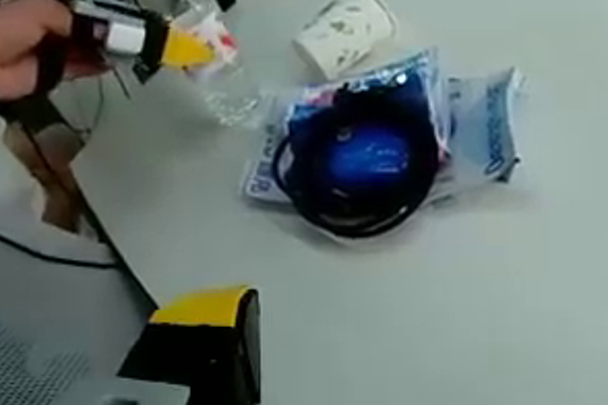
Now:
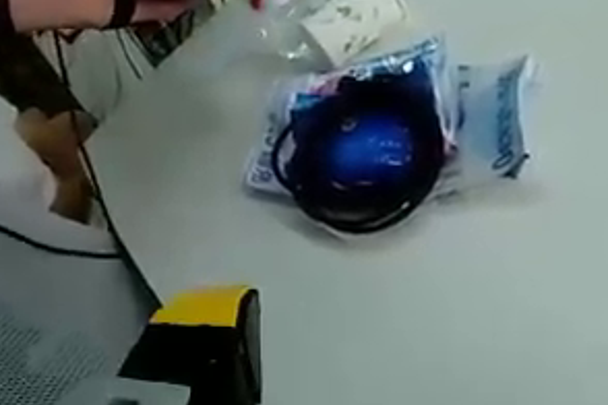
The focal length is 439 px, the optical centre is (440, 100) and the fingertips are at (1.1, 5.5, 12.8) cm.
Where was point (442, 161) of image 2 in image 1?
[436, 168]
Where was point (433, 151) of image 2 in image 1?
[428, 159]
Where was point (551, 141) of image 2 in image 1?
[542, 147]
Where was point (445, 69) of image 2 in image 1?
[438, 81]
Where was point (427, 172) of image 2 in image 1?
[422, 178]
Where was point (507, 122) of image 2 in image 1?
[497, 131]
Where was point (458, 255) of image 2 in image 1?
[454, 257]
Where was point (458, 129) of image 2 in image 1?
[450, 137]
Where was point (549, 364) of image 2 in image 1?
[548, 357]
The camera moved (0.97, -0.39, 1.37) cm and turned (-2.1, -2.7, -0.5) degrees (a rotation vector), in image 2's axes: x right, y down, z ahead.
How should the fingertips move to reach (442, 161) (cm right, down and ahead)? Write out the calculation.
Same point in image 1: (436, 168)
Lens distortion: too large to triangulate
Estimated depth ≈ 26.2 cm
Right of the camera = (x − centre x) × depth / focal length = (442 − 440) × 26.2 / 439 = 0.1 cm
Down from the camera = (y − centre y) × depth / focal length = (161 − 100) × 26.2 / 439 = 3.6 cm
Offset = (right, down, depth) − fingertips = (0.1, 3.6, 26.2) − (1.1, 5.5, 12.8) = (-1.0, -1.9, 13.4) cm
Between the fingers? no
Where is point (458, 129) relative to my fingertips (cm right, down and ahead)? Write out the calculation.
Same point in image 1: (450, 137)
Lens distortion: too large to triangulate
Estimated depth ≈ 28.5 cm
Right of the camera = (x − centre x) × depth / focal length = (458 − 440) × 28.5 / 439 = 1.2 cm
Down from the camera = (y − centre y) × depth / focal length = (129 − 100) × 28.5 / 439 = 1.9 cm
Offset = (right, down, depth) − fingertips = (1.2, 1.9, 28.5) − (1.1, 5.5, 12.8) = (0.1, -3.6, 15.7) cm
Between the fingers? no
